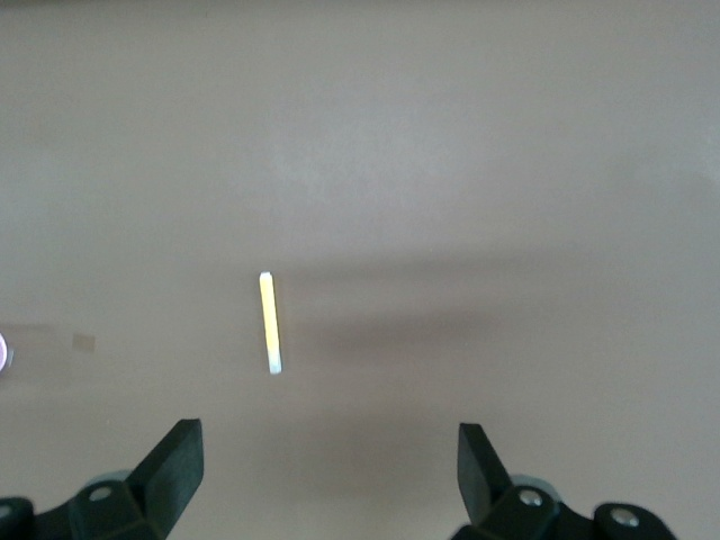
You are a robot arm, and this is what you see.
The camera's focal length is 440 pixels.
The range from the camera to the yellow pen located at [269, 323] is 570 mm.
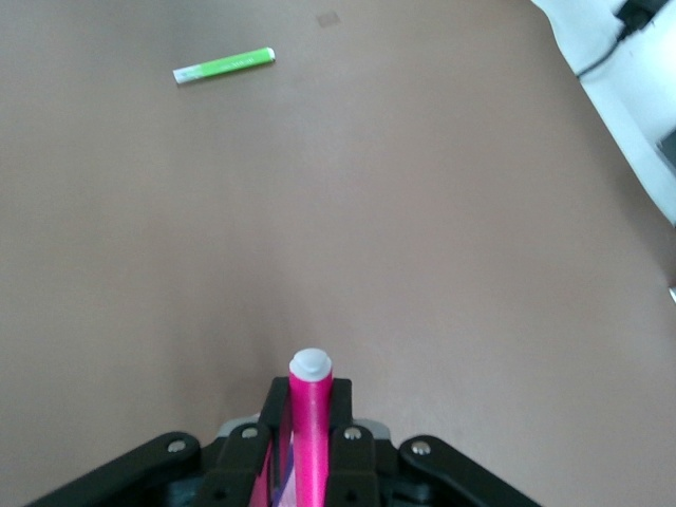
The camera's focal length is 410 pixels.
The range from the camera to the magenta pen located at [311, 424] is 143 mm.
